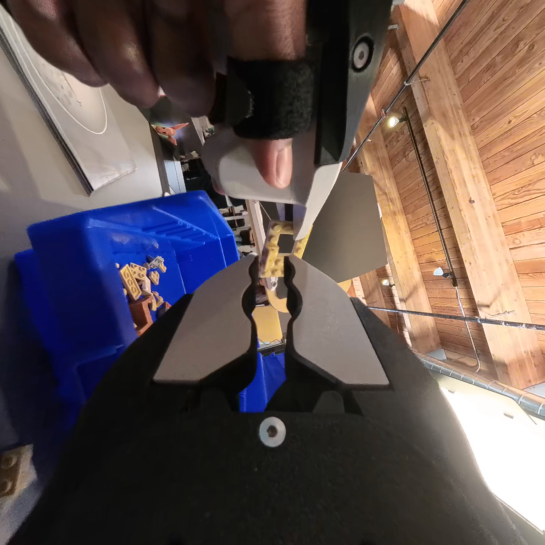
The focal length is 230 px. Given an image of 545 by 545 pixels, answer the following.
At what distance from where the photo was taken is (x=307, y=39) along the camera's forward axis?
80 mm

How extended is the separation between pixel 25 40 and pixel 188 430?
10.25 inches

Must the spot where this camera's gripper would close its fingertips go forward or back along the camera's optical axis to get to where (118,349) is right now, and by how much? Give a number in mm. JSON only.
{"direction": "back", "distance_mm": 36}

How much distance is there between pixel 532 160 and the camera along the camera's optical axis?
1927 mm

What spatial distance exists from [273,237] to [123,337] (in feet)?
0.32

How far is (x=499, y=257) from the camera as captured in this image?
223.3 centimetres

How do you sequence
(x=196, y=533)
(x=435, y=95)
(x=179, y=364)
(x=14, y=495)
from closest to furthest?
(x=196, y=533), (x=179, y=364), (x=14, y=495), (x=435, y=95)

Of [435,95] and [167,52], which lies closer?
[167,52]

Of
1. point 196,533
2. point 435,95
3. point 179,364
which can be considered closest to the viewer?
point 196,533

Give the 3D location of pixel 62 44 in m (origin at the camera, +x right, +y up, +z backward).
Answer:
(-0.067, 0.073, -0.073)

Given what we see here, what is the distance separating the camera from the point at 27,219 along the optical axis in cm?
13.2

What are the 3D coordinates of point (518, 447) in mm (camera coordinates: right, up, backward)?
(441, -314, -411)

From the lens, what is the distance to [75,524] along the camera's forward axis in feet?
0.12

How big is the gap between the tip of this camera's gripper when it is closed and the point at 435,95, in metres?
3.27

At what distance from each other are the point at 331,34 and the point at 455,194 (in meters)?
2.93

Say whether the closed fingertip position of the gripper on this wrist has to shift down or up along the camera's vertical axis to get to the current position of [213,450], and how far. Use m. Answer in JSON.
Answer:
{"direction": "down", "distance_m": 0.045}

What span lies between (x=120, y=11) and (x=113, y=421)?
0.12m

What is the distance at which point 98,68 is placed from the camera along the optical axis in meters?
0.08

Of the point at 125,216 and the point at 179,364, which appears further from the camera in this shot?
the point at 125,216

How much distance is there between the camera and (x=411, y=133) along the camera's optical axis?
9.772 ft

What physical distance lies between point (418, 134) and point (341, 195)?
3.31 m

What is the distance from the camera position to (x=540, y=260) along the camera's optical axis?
202.7 centimetres

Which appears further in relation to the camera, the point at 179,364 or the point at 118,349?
the point at 118,349

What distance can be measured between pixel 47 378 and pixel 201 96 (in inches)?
6.31

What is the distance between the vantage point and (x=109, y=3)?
68mm

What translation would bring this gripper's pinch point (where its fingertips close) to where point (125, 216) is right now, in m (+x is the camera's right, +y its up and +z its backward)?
(-0.073, 0.019, 0.031)

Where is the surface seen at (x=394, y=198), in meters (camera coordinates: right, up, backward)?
(1.902, 1.151, -3.559)
